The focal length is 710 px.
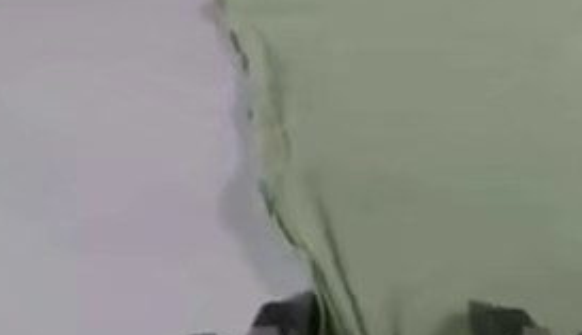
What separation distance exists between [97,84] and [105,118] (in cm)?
3.5

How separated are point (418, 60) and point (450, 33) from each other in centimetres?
4.8

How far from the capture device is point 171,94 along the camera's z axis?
0.362 meters

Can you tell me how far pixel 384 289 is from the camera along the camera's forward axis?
0.836 feet

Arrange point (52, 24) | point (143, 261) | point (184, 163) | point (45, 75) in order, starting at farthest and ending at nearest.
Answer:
1. point (52, 24)
2. point (45, 75)
3. point (184, 163)
4. point (143, 261)

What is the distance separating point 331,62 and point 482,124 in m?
0.093

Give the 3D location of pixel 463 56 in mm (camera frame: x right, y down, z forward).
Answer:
(98, -63, 392)

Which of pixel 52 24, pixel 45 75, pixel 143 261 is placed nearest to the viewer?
pixel 143 261

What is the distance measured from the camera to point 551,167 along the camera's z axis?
30.2cm

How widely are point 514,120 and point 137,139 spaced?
7.05 inches

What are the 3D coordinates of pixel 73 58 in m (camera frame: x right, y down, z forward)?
(-0.117, -0.059, 0.390)

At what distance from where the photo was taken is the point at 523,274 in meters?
0.261

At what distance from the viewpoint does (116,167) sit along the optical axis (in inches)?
12.08

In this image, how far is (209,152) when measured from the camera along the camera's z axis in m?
0.320

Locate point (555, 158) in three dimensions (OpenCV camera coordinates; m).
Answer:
(0.120, -0.004, 0.309)

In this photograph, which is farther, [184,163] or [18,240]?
[184,163]

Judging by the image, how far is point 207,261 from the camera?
0.260m

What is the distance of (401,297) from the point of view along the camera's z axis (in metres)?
0.253

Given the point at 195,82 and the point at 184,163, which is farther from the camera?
the point at 195,82

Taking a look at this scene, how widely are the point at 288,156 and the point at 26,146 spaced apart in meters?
0.116

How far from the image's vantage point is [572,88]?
1.200ft

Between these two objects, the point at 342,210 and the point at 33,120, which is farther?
the point at 33,120

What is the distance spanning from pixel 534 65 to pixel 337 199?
173 millimetres
